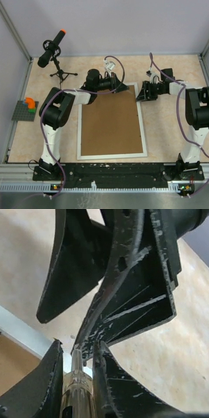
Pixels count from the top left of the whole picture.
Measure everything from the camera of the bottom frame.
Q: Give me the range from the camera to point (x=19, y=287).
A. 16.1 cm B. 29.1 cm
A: B
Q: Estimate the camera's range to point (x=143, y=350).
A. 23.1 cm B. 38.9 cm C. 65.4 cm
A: B
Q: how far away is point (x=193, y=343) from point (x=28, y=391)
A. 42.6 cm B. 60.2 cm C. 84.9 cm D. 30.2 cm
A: A
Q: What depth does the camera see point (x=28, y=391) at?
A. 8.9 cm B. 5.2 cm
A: A
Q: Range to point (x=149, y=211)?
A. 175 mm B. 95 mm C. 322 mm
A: A
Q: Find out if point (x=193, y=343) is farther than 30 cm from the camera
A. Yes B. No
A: A
